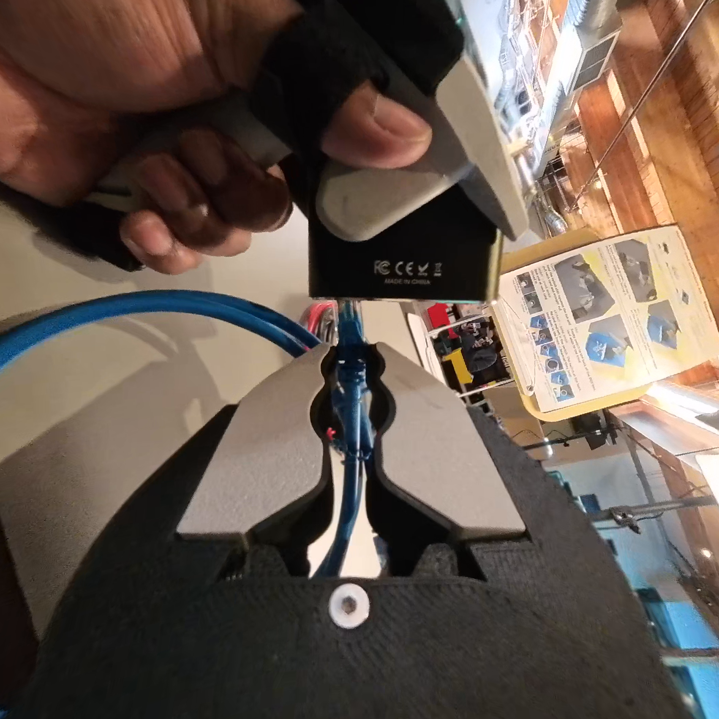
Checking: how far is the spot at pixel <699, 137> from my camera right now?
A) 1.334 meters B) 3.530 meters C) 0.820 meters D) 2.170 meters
B)
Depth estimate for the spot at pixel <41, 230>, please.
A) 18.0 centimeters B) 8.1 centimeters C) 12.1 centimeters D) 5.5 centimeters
C)
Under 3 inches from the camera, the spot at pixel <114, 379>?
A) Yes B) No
B)
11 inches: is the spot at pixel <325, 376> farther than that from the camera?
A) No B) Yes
A)
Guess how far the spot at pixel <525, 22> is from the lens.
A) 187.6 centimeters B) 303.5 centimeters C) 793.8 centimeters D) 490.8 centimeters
D)
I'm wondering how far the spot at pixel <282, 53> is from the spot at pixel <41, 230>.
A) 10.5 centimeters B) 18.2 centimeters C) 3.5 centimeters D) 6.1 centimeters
A)
